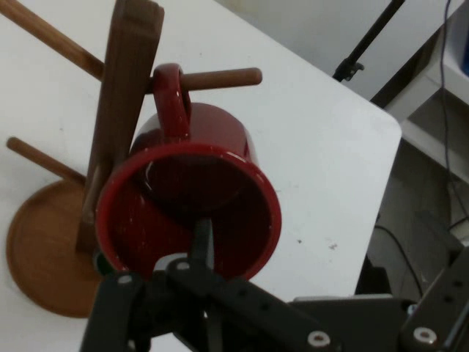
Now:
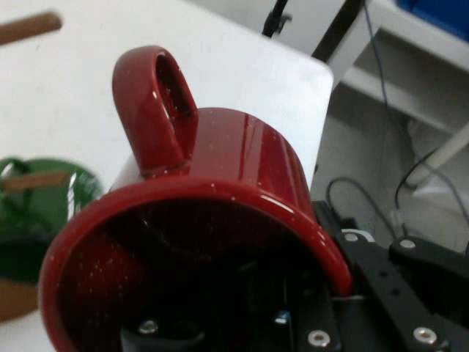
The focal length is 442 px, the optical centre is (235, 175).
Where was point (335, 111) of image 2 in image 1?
hidden
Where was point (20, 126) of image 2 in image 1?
hidden
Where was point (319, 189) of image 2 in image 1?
hidden
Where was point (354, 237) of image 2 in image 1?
on the gripper
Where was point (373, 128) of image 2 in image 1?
[414, 183]
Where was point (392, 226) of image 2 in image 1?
[420, 284]
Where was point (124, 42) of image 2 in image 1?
hidden
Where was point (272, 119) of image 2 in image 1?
[342, 162]
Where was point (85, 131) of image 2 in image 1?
hidden
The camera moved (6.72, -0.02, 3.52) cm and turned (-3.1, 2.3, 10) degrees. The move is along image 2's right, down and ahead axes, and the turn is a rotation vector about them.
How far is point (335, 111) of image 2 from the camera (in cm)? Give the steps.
Same point in image 1: hidden, so can't triangulate
Estimated depth ≈ 136.8 cm
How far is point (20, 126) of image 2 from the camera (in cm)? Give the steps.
Same point in image 1: hidden, so can't triangulate
Estimated depth ≈ 47.5 cm
